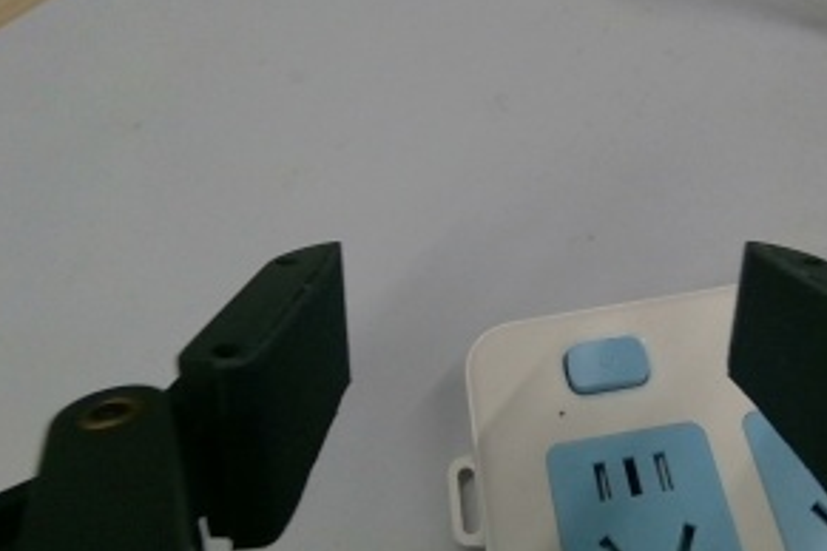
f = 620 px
Q: Teleop here, how wide is the blue switch located at (606, 364) so I can set the jaws? Roughly is fine.
A: 0.01 m
Q: Depth reading at the blue switch located at (606, 364)? Roughly is fine.
A: 0.14 m
